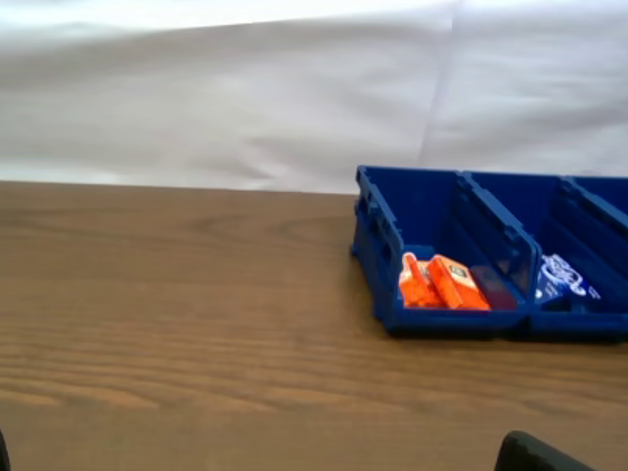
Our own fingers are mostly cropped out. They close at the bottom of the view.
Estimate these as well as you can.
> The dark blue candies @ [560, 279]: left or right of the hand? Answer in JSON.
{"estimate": "right"}
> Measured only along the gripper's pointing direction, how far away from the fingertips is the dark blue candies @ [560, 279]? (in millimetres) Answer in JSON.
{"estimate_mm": 295}
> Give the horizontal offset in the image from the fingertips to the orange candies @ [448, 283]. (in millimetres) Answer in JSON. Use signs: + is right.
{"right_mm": 140}
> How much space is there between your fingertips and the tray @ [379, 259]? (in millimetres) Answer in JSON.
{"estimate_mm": 318}
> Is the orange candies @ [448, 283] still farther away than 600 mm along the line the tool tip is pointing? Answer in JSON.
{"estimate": false}
